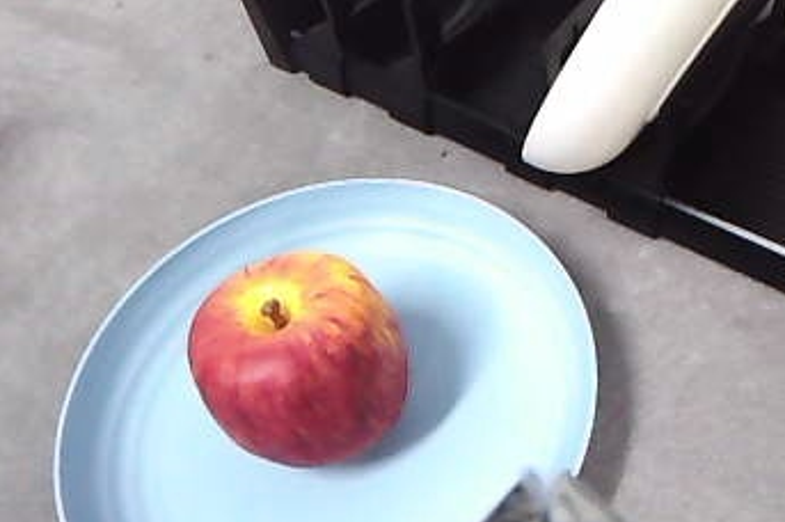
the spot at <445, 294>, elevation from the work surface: 0 centimeters
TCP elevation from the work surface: 22 centimeters
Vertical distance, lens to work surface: 34 centimeters
